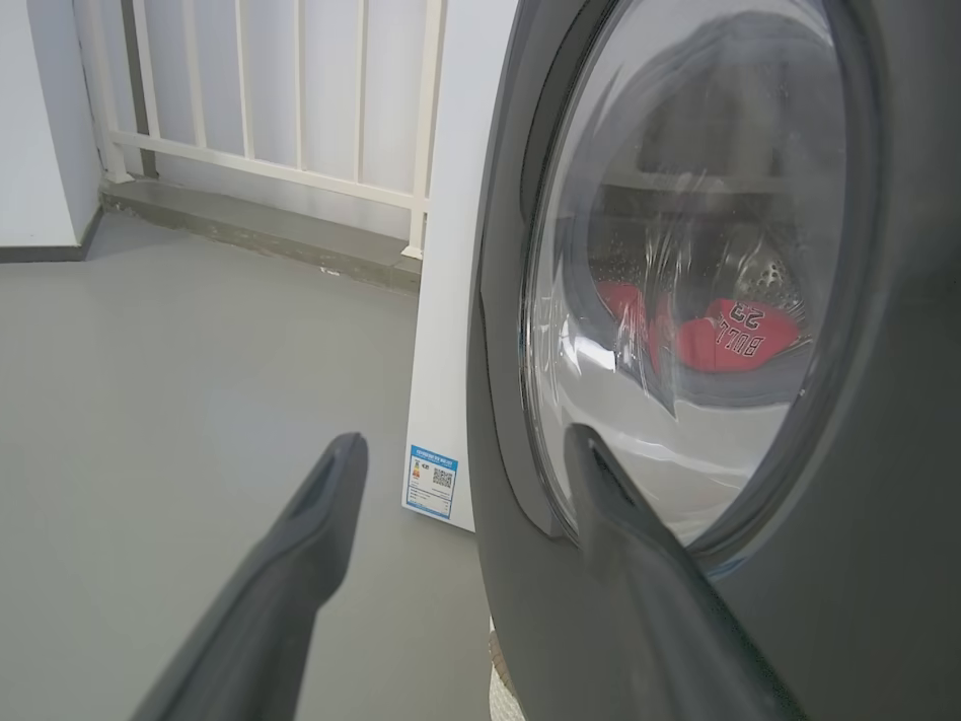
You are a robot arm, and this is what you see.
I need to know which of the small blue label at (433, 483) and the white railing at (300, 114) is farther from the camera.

the white railing

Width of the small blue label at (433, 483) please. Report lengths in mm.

about 67 mm

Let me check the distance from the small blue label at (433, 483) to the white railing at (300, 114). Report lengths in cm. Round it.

about 100 cm

